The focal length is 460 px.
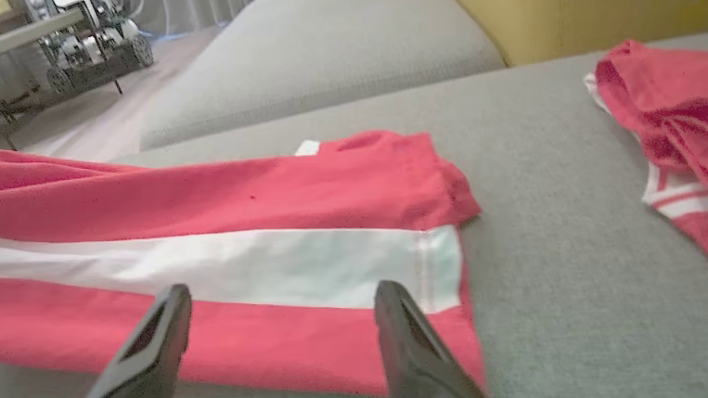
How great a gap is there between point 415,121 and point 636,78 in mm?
140

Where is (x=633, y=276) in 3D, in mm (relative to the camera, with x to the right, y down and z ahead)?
(118, 34, 219)

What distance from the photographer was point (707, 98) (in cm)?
22.7

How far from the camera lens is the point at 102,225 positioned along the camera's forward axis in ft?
0.756

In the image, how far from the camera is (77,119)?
2219 mm

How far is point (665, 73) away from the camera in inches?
11.72

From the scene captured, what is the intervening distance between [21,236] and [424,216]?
0.672 ft

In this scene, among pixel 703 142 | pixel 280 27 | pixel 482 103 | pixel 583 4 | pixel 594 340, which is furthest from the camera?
pixel 280 27

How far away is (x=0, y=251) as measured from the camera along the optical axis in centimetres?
21.0

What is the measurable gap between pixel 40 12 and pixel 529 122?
3.199m

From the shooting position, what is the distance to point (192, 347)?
186 mm

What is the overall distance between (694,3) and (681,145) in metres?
0.408

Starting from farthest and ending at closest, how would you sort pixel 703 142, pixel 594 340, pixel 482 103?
pixel 482 103
pixel 703 142
pixel 594 340

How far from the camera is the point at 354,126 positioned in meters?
0.399

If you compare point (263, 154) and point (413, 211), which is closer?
point (413, 211)

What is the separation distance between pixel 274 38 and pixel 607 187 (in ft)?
2.332

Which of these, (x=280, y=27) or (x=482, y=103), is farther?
(x=280, y=27)

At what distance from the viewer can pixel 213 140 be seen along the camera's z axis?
0.460m

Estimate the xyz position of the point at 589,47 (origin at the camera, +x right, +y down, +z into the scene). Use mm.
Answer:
(268, -173, 591)

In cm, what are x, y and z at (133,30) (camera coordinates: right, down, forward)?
(-144.0, -111.4, 288.5)

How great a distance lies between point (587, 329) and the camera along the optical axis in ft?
0.658

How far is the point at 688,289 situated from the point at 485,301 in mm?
78

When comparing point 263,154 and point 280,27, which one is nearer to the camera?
point 263,154
